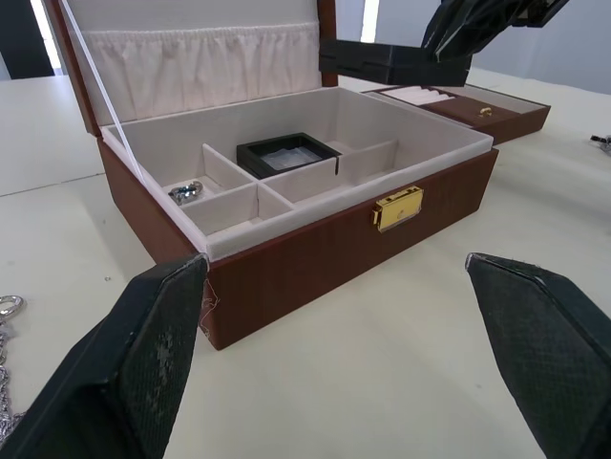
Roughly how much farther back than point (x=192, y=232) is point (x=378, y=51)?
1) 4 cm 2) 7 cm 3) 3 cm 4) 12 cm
1) 4 cm
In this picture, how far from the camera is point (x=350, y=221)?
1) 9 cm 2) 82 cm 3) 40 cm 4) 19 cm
4) 19 cm
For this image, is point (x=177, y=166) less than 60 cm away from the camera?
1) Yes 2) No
1) Yes
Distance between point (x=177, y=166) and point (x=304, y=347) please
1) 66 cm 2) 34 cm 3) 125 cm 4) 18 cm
4) 18 cm
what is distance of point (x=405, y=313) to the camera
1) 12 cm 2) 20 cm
2) 20 cm
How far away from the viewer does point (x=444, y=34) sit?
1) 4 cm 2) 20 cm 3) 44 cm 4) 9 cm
2) 20 cm
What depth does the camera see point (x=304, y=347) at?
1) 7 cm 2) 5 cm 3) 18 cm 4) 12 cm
3) 18 cm
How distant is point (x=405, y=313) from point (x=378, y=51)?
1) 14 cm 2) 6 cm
1) 14 cm
